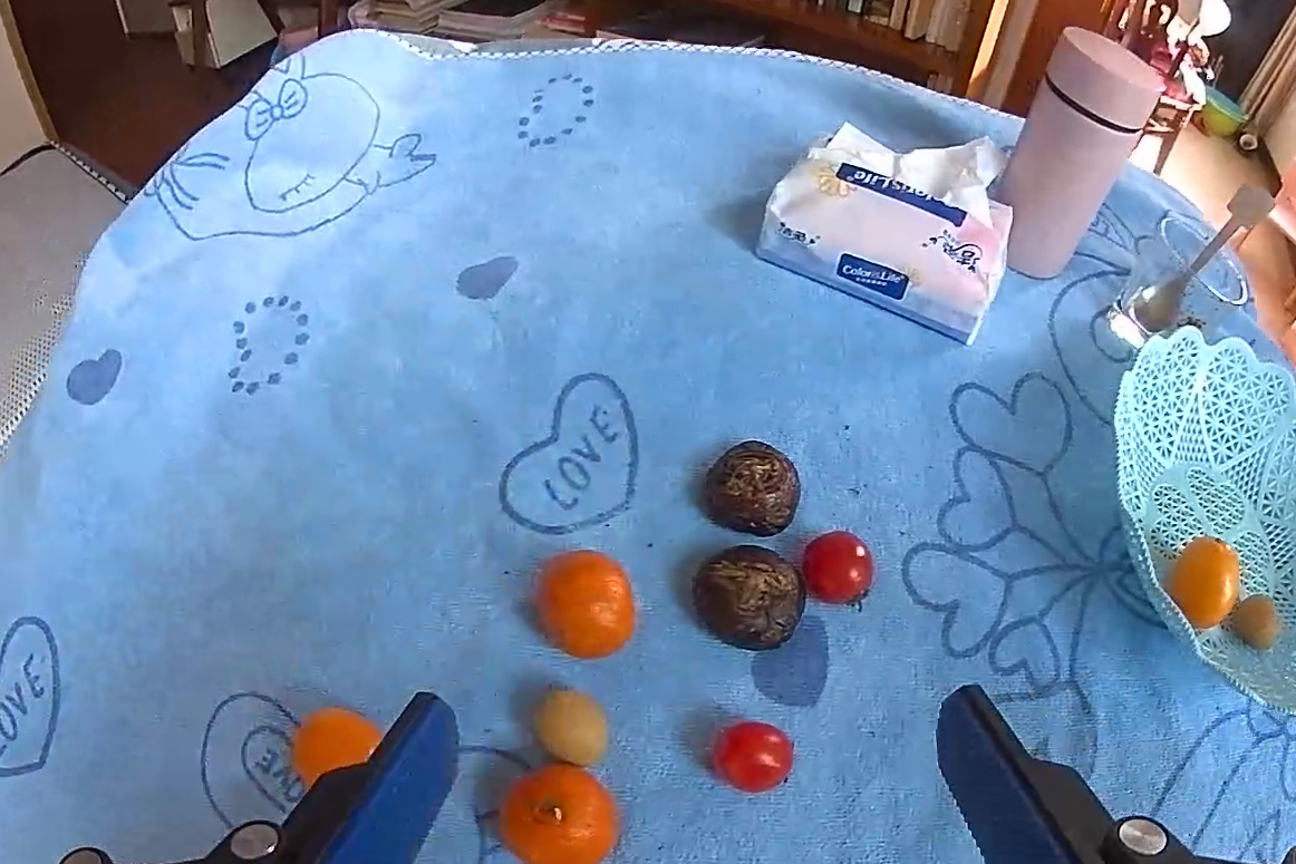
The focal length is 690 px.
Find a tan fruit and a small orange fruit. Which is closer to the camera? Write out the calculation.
Tan fruit: pixel (571, 726), depth ≈ 22.5 cm
Small orange fruit: pixel (331, 743), depth ≈ 20.5 cm
Depths: 20.5 < 22.5
Closer to the camera: small orange fruit
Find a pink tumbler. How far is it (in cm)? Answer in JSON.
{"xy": [1079, 155], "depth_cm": 30.1}
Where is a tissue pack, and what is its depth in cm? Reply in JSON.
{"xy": [883, 233], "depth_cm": 32.0}
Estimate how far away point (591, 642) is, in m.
0.24
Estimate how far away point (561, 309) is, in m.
0.33
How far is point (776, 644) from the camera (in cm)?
25.6
